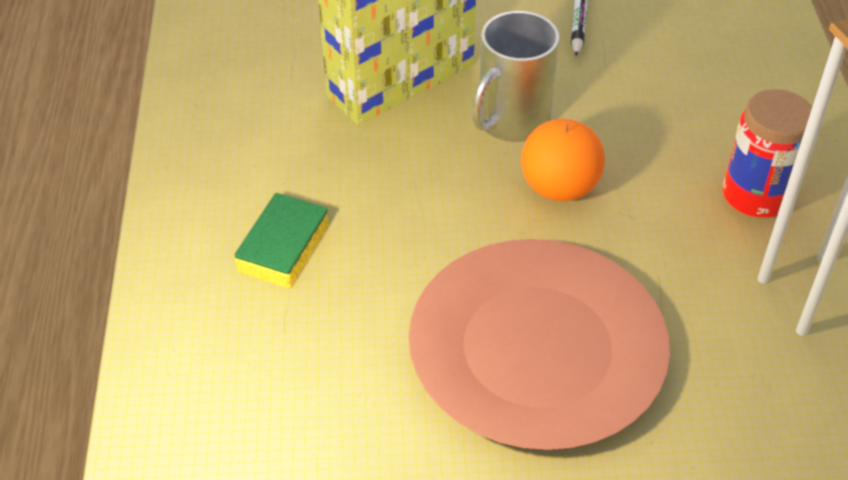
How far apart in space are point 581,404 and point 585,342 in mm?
70

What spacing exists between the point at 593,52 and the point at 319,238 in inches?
16.37

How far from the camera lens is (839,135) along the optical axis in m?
1.305

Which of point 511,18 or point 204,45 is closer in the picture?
point 511,18

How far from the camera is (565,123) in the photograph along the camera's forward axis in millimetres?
1208

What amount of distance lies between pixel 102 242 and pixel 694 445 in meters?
1.423

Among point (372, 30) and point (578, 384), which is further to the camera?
point (372, 30)

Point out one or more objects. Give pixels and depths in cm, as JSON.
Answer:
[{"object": "mug", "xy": [515, 81], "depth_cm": 123.6}, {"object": "jar", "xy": [765, 152], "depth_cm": 115.5}]

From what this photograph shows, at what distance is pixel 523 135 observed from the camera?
129.3 centimetres

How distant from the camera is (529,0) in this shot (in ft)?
4.791

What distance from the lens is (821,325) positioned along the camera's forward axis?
113.7 centimetres

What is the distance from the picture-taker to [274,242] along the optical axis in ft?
3.840

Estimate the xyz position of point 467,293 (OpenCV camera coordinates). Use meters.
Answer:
(0.041, 0.051, 1.151)

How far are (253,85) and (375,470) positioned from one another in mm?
515

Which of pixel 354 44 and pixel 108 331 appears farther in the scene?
pixel 354 44

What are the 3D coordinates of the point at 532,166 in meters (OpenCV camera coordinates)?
(0.108, -0.073, 1.203)

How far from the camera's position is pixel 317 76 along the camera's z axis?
1.370 meters

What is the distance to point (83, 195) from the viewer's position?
2.280 metres
